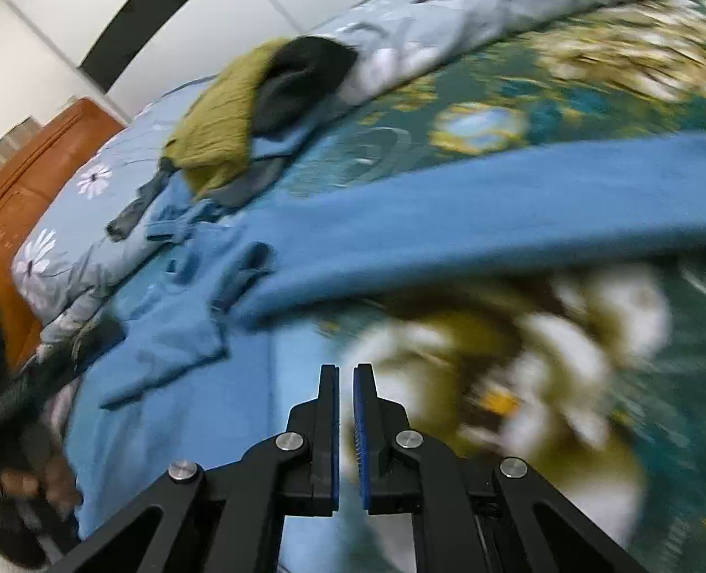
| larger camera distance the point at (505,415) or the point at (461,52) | point at (461,52) |
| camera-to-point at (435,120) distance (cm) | 25.5 |
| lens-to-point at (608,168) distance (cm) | 13.1 |
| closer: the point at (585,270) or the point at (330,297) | point at (585,270) |
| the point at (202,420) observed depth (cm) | 21.3 |
